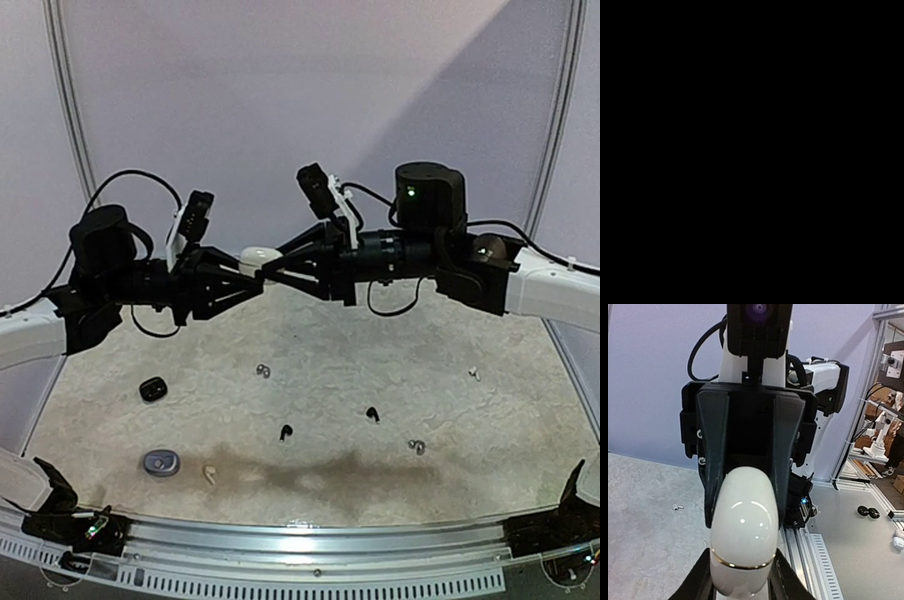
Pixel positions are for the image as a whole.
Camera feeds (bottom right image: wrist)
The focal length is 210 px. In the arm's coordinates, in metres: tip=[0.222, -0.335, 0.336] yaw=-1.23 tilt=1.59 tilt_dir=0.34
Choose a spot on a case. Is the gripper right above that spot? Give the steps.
Case: pixel (744, 526)
Spot straight below the gripper: (741, 558)
Error right in the image ≈ -0.006 m
Error up in the image ≈ -0.015 m, ignoring height (the point only appears above the landing spot because of the viewpoint)
Image right, in the arm's axes = (cos(yaw), sin(yaw)) = (cos(-1.23), sin(-1.23)) = (0.334, -0.942)
Image up, in the arm's axes = (-sin(yaw), cos(yaw)) = (0.942, 0.334)
Move = error right * image right + error up * image up = -0.006 * (0.334, -0.942) + (-0.015) * (0.942, 0.334) = (-0.016, 0.001) m
Goal = tip + move = (0.222, -0.335) + (-0.016, 0.001) = (0.206, -0.334) m
Length of the move = sqrt((-0.016)^2 + 0.001^2) = 0.016 m
Lined up (within 0.02 m)? 0.016 < 0.02, so yes
